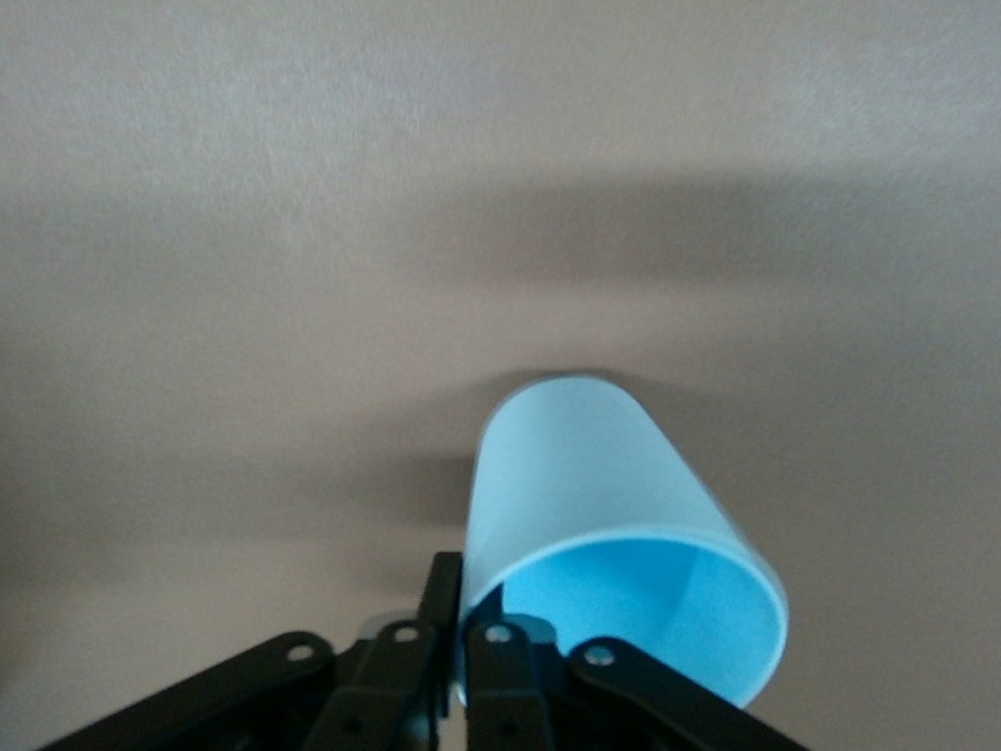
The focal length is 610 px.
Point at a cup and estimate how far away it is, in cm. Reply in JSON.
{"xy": [602, 535], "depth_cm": 12.1}
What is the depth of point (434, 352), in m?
0.202
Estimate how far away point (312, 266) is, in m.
0.193
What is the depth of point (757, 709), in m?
0.251
